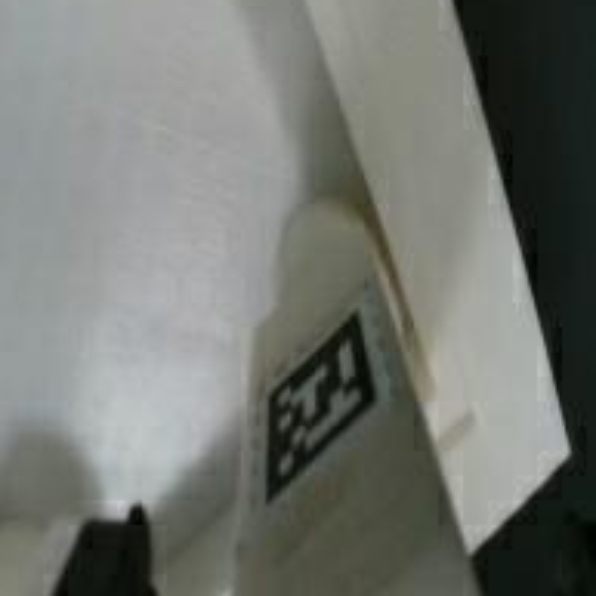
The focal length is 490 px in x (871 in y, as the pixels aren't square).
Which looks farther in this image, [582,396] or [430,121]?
[582,396]

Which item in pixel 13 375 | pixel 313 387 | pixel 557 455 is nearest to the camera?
pixel 313 387

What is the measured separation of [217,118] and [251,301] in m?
0.031

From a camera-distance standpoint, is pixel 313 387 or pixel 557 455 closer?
pixel 313 387

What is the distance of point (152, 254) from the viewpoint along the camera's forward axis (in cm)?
14.0

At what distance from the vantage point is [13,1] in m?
0.125

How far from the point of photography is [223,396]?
0.150m

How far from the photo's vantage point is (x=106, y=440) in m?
0.152

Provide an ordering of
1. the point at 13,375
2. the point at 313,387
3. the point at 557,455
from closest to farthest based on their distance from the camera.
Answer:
the point at 313,387, the point at 557,455, the point at 13,375

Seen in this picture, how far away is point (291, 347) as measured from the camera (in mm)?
102

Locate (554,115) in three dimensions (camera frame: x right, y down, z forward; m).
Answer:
(0.073, -0.029, 0.136)

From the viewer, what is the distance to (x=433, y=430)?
0.124m

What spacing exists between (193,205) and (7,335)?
0.191 ft

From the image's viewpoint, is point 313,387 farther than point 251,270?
No

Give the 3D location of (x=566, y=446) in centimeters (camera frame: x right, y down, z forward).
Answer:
(7.0, 2.2, 12.5)

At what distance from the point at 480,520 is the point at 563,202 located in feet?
0.193

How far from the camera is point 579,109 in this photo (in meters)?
0.135

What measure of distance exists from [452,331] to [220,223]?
0.065 metres

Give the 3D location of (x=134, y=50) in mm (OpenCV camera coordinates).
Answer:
(-42, -36, 129)

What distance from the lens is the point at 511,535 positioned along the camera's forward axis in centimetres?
16.4

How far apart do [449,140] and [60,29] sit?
98mm

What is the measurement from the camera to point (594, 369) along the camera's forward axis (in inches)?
5.99
